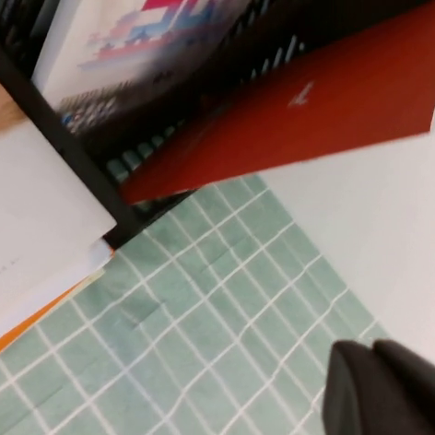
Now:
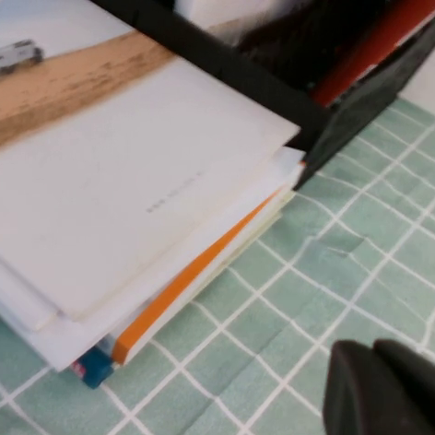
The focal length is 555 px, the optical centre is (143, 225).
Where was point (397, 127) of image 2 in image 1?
[230, 190]
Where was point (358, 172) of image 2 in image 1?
[178, 236]
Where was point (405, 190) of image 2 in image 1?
[212, 258]
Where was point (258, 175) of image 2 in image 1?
[69, 267]
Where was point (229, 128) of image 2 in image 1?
[59, 215]
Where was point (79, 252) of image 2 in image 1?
out of view
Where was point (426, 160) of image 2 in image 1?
[241, 231]
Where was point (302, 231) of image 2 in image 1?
[110, 293]
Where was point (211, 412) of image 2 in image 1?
out of view
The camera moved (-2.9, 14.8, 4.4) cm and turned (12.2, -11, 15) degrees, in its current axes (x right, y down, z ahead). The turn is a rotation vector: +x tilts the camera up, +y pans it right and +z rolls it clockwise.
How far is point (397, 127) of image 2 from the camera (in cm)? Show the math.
Match in image 1: (230, 190)
Lens distortion: small
Without the rotation = (230, 190) rotated by (-12.2, 11, -15) degrees = (347, 272)
Parallax in y = 272 - 127 = 145 px
Pixels from centre = 272 - 225 = 47 px
Depth = (focal length * move down - pixels from centre * move ahead) / parallax = (555 * 14.8 - 47 * 4.4) / 145 = (8214 - 206.8) / 145 = 8007.2 / 145 = 55.2 cm
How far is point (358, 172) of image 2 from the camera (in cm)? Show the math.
Match in image 1: (178, 236)
Lens distortion: small
Without the rotation = (178, 236) rotated by (-12.2, 11, -15) degrees = (307, 333)
Parallax in y = 333 - 172 = 161 px
Pixels from centre = 333 - 225 = 108 px
Depth = (focal length * move down - pixels from centre * move ahead) / parallax = (555 * 14.8 - 108 * 4.4) / 161 = (8214 - 475.2) / 161 = 7738.8 / 161 = 48.1 cm
